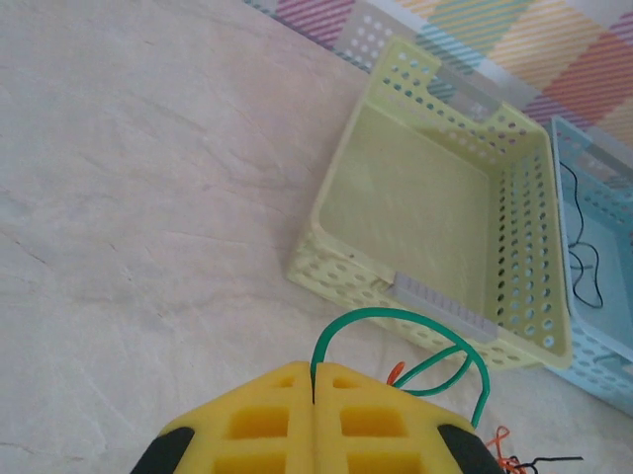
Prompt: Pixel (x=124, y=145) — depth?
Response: About 31.0 cm.

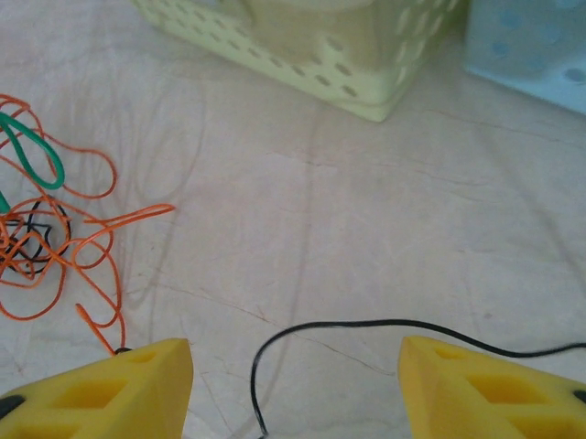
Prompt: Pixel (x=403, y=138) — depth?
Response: About 17.1 cm.

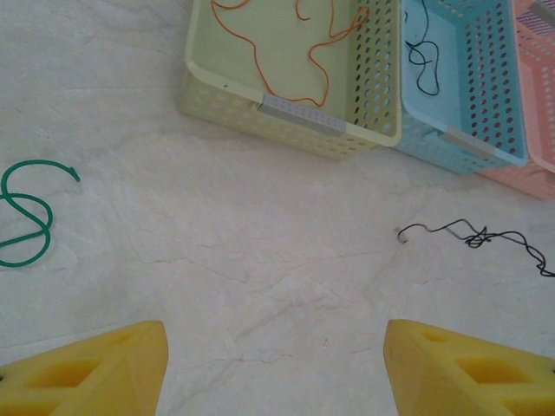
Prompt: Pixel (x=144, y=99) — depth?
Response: About 31.1 cm.

